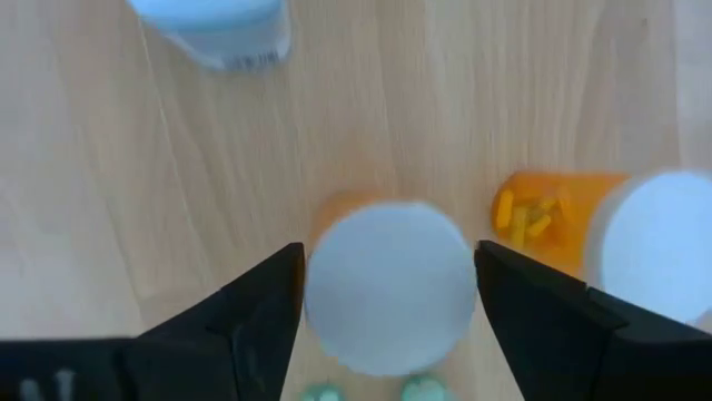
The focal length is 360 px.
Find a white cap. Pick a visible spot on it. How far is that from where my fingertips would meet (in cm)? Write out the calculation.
Where the fingertips would meet: pixel (389, 260), depth ≈ 10.9 cm
White cap: pixel (389, 294), depth ≈ 8.9 cm
Ahead = object depth - fingertip depth = 8.9 - 10.9 = -2.0 cm
Right of the fingertips ≈ -0.2 cm
Down from the fingertips ≈ 0.5 cm
Distance = sqrt(ahead^2 + right^2 + down^2) = sqrt((-2.0)^2 + (-0.2)^2 + 0.5^2) = 2.1 cm
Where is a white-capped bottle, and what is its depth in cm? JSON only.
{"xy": [230, 32], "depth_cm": 9.6}
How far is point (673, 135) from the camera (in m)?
0.218
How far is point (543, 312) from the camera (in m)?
0.073
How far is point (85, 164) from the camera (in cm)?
18.0
